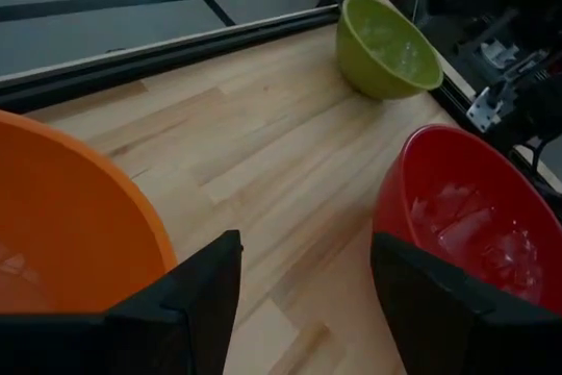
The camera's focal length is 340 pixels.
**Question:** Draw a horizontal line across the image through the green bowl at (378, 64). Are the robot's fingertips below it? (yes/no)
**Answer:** Yes.

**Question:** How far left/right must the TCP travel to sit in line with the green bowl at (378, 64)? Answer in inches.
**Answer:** It's 4.6 inches to the right.

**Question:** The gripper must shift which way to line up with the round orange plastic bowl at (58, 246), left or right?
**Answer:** I'd say left.

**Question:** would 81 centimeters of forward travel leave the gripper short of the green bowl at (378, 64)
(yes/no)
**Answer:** no

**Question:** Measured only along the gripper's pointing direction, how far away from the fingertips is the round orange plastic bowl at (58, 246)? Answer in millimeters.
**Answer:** Estimated 102 millimeters.

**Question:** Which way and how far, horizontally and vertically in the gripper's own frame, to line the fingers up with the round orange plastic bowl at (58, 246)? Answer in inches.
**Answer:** Shift 6.4 inches to the left and 2.2 inches down.

